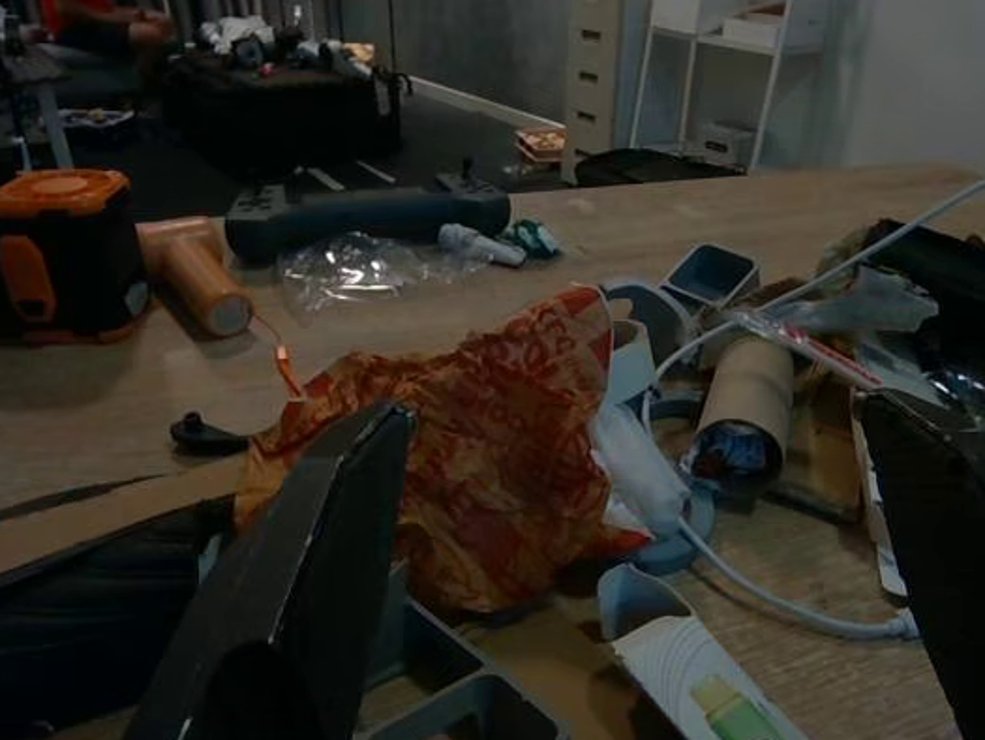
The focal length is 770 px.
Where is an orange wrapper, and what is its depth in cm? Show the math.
Location: (490, 447)
Endpoints: (403, 357), (480, 612)
Apparent size = √((480 − 403)² + (612 − 357)²) = 266 px
Real size ≈ 10.5 cm
Depth = focal length × real size / apparent size = 770 × 10.5 / 266 = 30.4 cm
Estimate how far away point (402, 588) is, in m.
0.250
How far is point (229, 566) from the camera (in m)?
0.070
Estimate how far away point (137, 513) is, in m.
0.277
